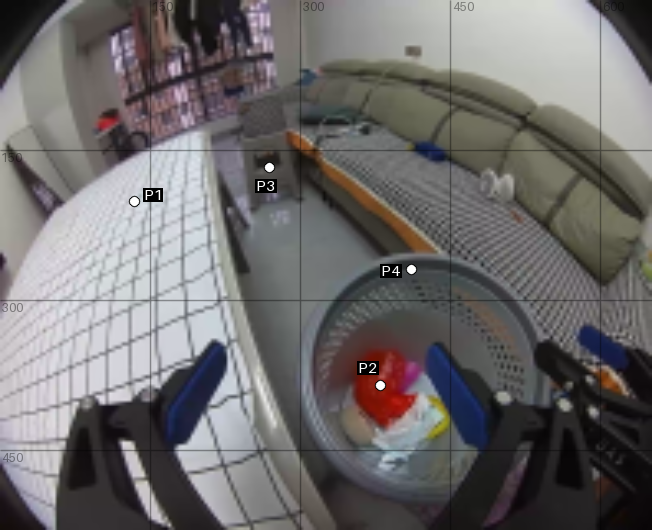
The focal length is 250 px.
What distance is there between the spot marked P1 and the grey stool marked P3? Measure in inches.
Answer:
Between the spot marked P1 and the grey stool marked P3, the distance is 47.4 in.
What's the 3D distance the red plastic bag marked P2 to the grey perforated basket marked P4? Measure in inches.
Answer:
A string stretched from the red plastic bag marked P2 to the grey perforated basket marked P4 would measure 7.1 in.
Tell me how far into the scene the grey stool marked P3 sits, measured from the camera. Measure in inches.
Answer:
The camera is separated from the grey stool marked P3 by 58.1 in.
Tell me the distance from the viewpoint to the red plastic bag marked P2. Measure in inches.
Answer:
The range from the camera to the red plastic bag marked P2 is 13.4 in.
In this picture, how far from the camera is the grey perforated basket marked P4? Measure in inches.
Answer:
The distance from the camera to the grey perforated basket marked P4 is 11.2 in.
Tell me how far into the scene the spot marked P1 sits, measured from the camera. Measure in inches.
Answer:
The camera sees the spot marked P1 at a depth of 15.5 in.
